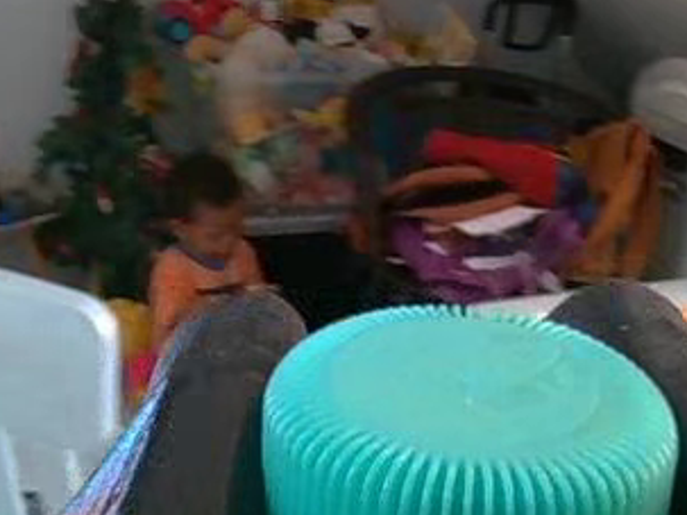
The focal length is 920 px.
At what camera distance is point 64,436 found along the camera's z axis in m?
0.967

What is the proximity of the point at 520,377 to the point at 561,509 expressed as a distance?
0.047 feet

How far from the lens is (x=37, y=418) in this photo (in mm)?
973

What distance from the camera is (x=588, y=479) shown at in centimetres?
6.1

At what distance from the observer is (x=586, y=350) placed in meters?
0.077

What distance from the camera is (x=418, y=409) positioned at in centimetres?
6.8

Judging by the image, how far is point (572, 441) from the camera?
64mm

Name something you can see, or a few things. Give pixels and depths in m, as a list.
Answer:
- teal cap (465, 477): 0.061 m

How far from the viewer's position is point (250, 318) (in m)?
0.086

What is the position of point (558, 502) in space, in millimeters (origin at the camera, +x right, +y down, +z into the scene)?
(14, 16, 60)

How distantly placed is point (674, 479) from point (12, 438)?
1.030 meters

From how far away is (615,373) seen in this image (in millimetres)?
74

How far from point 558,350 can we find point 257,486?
27 millimetres

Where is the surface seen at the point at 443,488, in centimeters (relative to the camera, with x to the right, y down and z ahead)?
(0.7, 1.5, 6.0)
